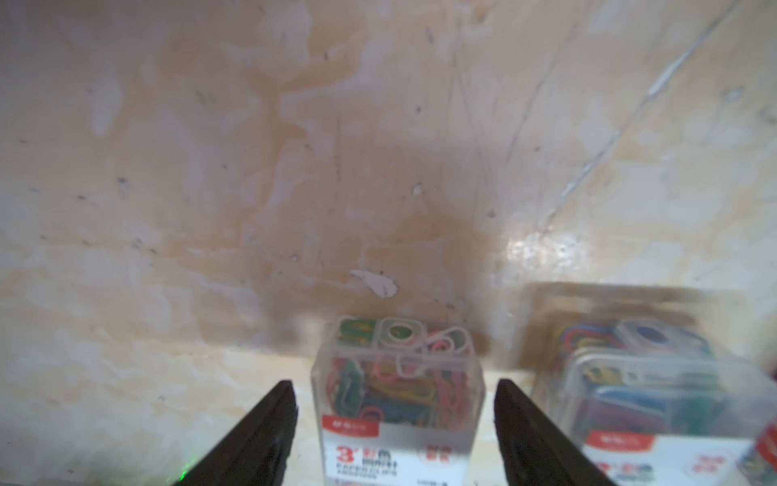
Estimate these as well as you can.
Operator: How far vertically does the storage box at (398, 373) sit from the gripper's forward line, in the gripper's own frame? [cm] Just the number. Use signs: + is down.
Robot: -2.0
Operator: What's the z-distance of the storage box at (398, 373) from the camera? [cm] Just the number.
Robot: 7.9
